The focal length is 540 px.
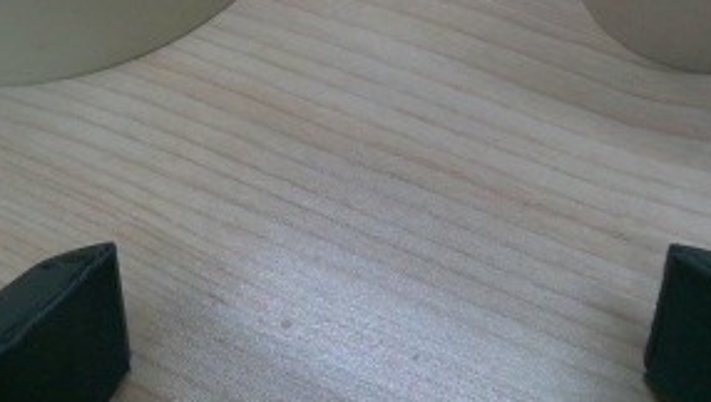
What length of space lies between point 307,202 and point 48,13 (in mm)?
66

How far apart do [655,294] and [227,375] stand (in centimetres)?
8.2

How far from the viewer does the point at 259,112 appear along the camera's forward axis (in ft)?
0.40

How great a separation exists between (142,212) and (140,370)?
0.107 feet

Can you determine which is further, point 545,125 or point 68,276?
point 545,125

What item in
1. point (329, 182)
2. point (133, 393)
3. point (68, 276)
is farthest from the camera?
point (329, 182)

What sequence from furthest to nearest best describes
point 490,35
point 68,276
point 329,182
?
point 490,35
point 329,182
point 68,276

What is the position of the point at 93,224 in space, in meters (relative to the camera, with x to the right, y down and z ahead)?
(-0.054, 0.005, 0.108)

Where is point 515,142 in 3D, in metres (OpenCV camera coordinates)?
(0.035, -0.013, 0.120)

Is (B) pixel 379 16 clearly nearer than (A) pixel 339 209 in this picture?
No

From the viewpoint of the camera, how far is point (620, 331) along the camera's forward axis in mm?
100

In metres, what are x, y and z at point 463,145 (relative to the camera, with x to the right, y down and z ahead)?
(0.023, -0.012, 0.119)

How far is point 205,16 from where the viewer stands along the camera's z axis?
13.3cm

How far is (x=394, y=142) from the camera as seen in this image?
0.12 meters

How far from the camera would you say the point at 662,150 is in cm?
12.0

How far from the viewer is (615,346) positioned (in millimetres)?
99

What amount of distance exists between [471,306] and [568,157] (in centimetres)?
4.1

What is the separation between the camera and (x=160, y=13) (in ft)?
0.40

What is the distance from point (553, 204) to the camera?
113 millimetres

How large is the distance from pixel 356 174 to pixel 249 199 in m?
0.02

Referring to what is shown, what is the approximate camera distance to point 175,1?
0.12 m

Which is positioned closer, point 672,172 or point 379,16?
point 672,172

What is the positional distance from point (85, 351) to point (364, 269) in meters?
0.05
